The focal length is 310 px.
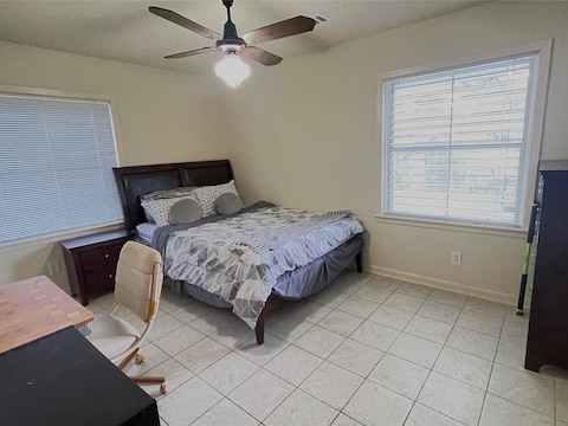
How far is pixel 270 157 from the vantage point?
3993 millimetres

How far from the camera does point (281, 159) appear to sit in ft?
12.7

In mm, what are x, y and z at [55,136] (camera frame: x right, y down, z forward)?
(-2201, -738, 3181)

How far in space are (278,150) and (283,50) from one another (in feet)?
3.63

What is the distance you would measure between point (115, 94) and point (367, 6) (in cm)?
270

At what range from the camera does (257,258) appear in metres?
2.22

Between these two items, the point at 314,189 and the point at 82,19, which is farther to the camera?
the point at 314,189

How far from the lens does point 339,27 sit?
270 centimetres

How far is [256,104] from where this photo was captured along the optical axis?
3.97 meters

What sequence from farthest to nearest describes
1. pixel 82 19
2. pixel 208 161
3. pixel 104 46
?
pixel 208 161 → pixel 104 46 → pixel 82 19

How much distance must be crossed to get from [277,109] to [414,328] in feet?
9.04

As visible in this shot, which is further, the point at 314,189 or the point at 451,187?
the point at 314,189

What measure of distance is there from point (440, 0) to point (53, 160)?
144 inches

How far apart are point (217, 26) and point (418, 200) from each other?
2.33 meters

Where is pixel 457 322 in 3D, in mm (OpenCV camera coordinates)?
(1350, 849, 2368)

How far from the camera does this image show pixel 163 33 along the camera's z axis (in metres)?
2.75

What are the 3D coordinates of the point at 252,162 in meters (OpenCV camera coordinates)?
(-0.41, -0.67, 4.23)

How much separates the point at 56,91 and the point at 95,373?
10.5 feet

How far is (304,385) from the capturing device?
1872 millimetres

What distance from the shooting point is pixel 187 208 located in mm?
3404

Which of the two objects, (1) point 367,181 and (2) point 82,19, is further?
(1) point 367,181

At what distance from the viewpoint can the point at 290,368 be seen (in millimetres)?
2022

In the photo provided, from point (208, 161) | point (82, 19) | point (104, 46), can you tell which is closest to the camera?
point (82, 19)
